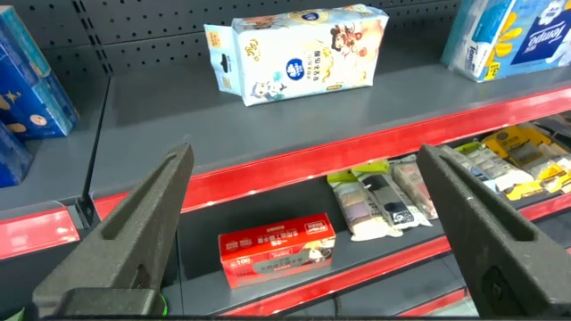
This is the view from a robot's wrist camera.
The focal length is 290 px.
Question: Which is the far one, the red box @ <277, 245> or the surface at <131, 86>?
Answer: The red box @ <277, 245>.

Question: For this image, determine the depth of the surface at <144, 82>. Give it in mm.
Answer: About 485mm.

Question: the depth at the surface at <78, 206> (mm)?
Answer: About 307mm.

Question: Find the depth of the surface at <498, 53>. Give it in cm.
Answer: About 43.2cm.

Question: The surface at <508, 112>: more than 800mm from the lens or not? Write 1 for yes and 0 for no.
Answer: 0

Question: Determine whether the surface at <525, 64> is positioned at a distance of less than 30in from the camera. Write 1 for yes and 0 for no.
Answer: 1

